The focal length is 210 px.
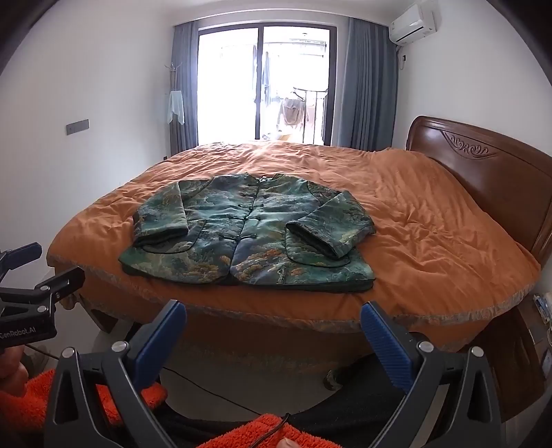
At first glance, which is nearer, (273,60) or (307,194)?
(307,194)

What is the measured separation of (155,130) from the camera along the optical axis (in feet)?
6.734

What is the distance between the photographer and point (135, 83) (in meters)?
1.428

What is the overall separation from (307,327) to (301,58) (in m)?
3.418

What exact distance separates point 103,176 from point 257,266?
1930 millimetres

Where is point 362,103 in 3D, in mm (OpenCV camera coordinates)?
(1218, -1832, 2282)

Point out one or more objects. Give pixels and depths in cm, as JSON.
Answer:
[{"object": "green patterned jacket", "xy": [248, 234], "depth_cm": 47.5}]

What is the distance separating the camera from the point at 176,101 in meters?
2.078

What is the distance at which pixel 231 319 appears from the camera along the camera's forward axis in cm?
39.0

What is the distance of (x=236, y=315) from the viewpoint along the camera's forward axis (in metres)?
0.384

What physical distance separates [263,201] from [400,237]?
42.7 centimetres

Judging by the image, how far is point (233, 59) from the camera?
2261 mm

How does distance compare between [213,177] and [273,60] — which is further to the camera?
[273,60]

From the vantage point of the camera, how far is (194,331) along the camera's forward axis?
433 mm

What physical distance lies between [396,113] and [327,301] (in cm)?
318.3

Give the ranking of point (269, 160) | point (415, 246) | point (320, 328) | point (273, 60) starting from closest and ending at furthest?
point (320, 328) < point (415, 246) < point (269, 160) < point (273, 60)

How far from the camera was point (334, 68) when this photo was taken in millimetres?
2216

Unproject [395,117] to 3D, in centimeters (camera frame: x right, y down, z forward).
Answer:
(176.3, -174.5, 233.3)
